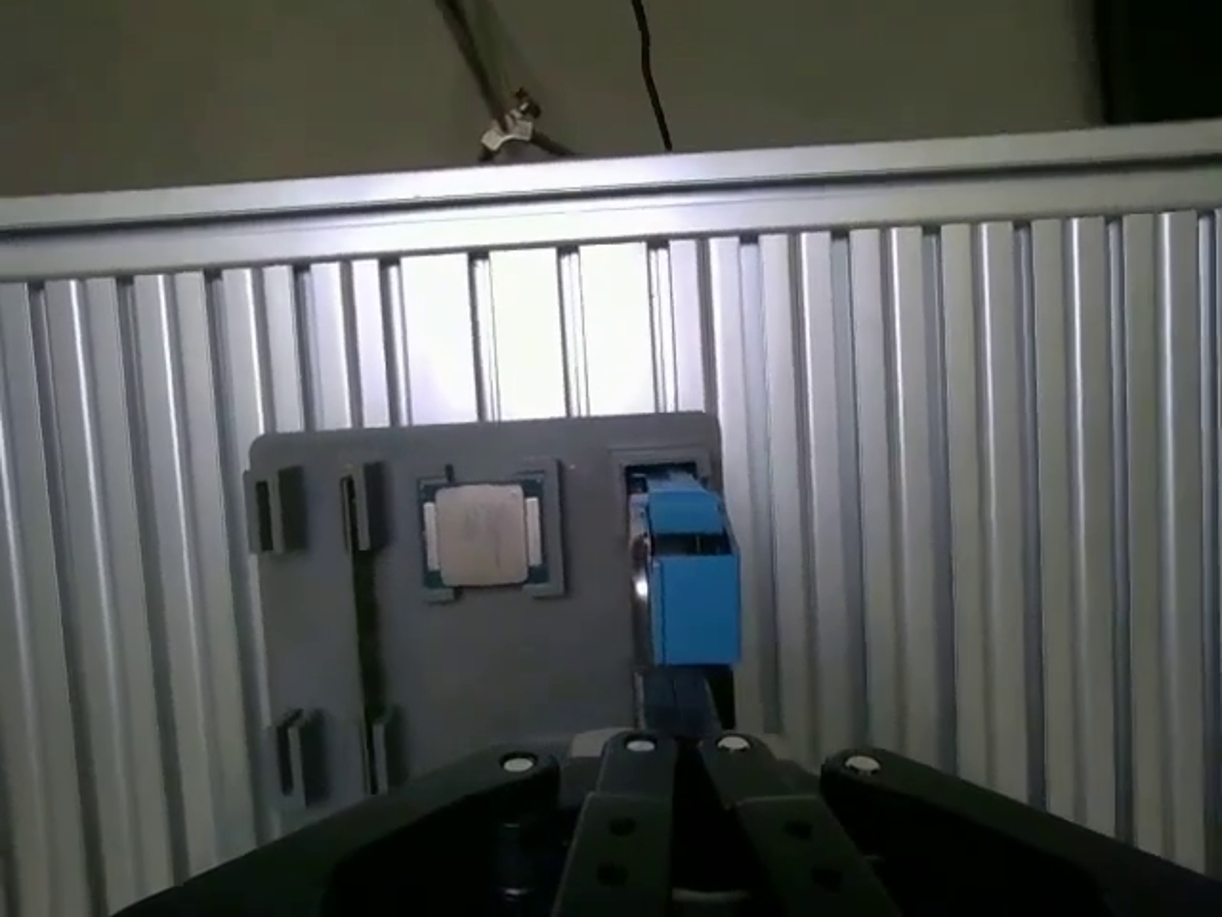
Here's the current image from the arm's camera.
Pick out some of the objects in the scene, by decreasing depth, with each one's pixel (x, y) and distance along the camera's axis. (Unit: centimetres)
- gray plastic tray: [466, 671]; 33.0 cm
- blue plastic connector: [694, 574]; 17.7 cm

